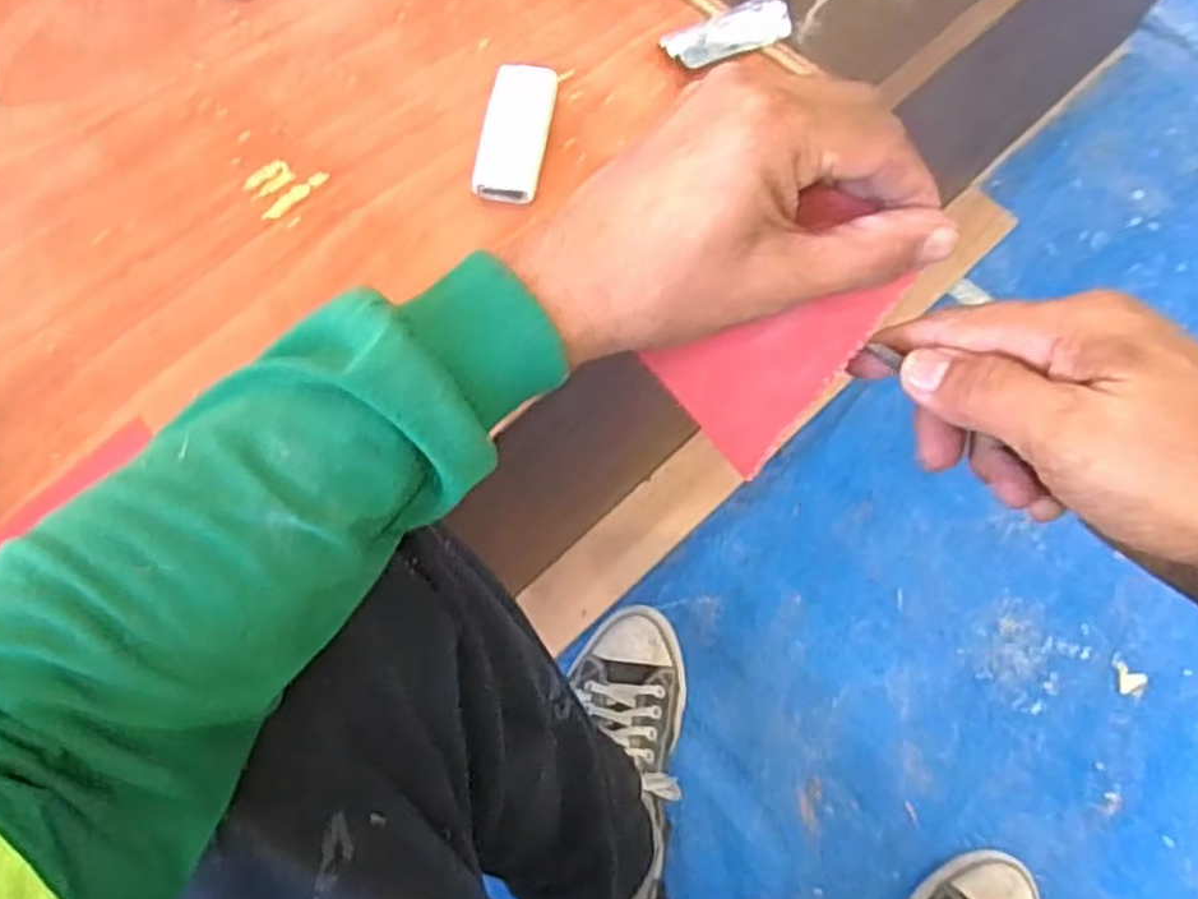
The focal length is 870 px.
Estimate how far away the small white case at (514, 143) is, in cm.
57.1
